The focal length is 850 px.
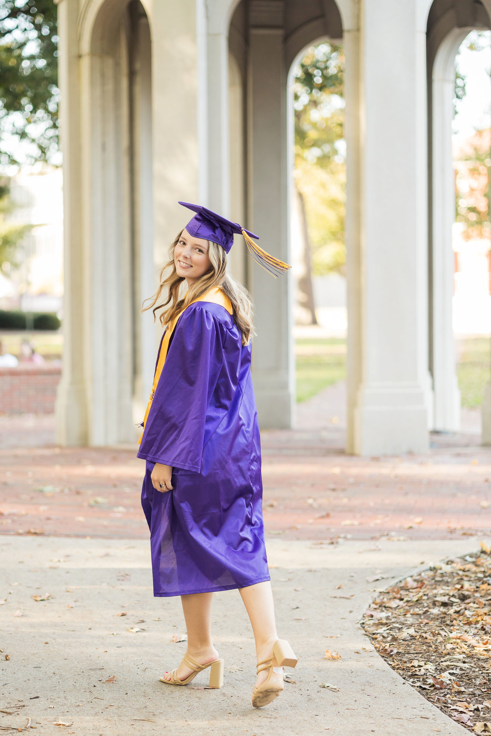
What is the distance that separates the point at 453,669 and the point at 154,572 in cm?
137

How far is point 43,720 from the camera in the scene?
3039mm

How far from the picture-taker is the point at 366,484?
7.90 meters

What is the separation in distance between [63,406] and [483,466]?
16.4 ft

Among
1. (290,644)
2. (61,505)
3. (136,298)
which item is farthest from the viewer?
(136,298)

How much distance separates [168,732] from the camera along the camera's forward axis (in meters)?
2.97

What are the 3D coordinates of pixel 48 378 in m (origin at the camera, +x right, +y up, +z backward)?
(-3.27, -0.17, -14.07)

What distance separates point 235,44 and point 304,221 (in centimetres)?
2476

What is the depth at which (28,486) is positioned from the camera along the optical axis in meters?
7.90

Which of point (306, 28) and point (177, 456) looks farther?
point (306, 28)

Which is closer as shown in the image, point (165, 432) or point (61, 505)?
point (165, 432)

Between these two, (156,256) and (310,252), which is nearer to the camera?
(156,256)

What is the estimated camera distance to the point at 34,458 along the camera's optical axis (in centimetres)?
957

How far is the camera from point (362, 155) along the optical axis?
927 cm

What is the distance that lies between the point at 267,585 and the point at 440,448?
707 centimetres

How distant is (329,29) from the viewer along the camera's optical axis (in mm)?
12023

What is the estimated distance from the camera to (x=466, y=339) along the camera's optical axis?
113 ft

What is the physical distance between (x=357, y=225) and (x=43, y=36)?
826cm

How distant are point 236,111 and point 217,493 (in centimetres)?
973

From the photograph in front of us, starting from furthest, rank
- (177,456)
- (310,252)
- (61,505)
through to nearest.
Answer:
(310,252), (61,505), (177,456)

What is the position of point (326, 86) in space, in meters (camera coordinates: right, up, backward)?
(1.50, 5.21, -15.74)

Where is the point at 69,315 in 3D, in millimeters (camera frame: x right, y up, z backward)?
(-2158, 648, -10430)

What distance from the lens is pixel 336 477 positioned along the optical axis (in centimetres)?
830
